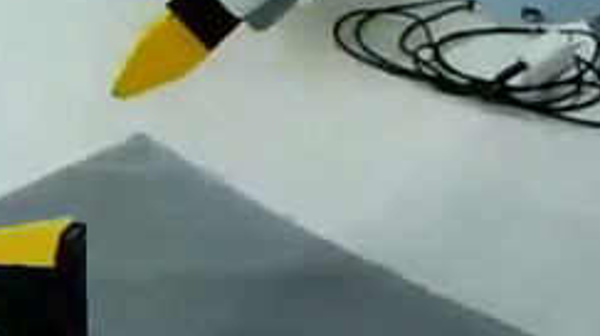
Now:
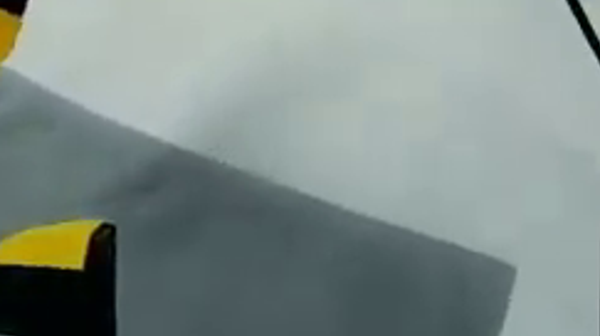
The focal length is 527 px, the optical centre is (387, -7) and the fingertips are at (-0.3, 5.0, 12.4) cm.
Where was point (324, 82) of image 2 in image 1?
[425, 195]
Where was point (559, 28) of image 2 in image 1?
out of view
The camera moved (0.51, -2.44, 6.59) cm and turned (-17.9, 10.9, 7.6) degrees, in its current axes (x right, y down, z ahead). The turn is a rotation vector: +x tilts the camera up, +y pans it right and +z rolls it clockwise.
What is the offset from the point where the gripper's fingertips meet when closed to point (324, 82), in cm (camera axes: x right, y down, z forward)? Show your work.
In image 1: (425, 195)
Lens distortion: too large to triangulate
Depth ≈ 29.6 cm
Right of the camera = (x - centre x) × depth / focal length = (324 - 387) × 29.6 / 527 = -3.5 cm
Down from the camera = (y - centre y) × depth / focal length = (82 - (-7)) × 29.6 / 527 = 5.0 cm
Offset = (right, down, depth) - fingertips = (-3.5, 5.0, 29.6) - (-0.3, 5.0, 12.4) = (-3.2, 0.0, 17.2) cm
Would the fingertips close on that exact spot? no
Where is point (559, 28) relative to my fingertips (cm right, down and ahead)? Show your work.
In image 1: out of view, so can't triangulate
Depth ≈ 33.9 cm
Right of the camera ≈ 11.5 cm
Down from the camera ≈ 2.4 cm
Offset = (right, down, depth) - fingertips = (11.5, 2.4, 33.9) - (-0.3, 5.0, 12.4) = (11.8, -2.6, 21.5) cm
Would the fingertips close on that exact spot? no
